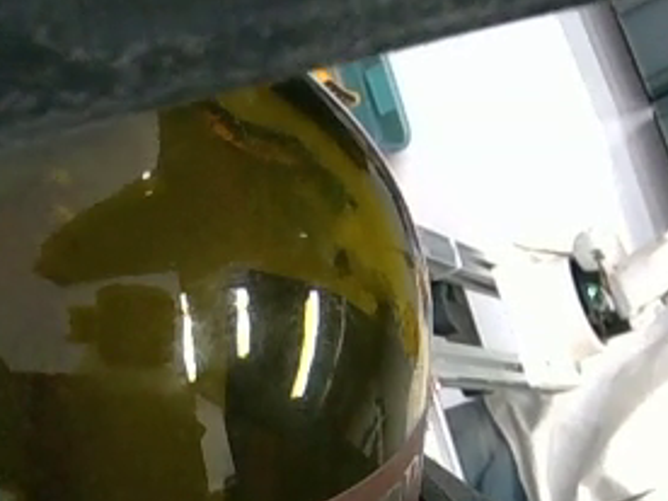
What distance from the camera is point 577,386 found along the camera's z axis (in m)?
1.088

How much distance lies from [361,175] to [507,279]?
0.921 metres

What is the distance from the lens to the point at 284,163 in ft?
0.297

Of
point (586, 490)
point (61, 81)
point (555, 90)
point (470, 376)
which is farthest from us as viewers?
point (555, 90)

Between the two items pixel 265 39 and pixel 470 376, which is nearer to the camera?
pixel 265 39

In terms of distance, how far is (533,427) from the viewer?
3.485ft

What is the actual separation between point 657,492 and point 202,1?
40.60 inches

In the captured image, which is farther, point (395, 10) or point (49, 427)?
point (49, 427)

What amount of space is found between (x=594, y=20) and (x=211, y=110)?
2.332 m

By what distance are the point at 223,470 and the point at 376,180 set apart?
0.036m

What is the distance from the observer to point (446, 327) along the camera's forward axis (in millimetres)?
870

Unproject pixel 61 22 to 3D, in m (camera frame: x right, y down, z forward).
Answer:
(-0.014, -0.012, 0.048)

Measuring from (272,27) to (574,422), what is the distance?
1.066m

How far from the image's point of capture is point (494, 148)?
7.422 feet

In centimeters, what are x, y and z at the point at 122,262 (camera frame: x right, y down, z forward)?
(-1.8, 0.1, 8.1)

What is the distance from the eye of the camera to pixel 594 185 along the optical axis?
2.154 metres

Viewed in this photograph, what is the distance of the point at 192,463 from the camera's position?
0.083 meters

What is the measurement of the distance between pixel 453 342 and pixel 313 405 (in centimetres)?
79.9

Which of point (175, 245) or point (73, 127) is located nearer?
point (73, 127)

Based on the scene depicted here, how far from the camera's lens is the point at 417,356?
0.102 meters

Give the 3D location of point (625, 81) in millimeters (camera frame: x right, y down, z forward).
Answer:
(616, -358, 2210)

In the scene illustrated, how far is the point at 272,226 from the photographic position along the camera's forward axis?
3.44 inches

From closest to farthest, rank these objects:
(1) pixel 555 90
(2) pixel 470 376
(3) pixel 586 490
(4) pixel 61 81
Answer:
1. (4) pixel 61 81
2. (2) pixel 470 376
3. (3) pixel 586 490
4. (1) pixel 555 90
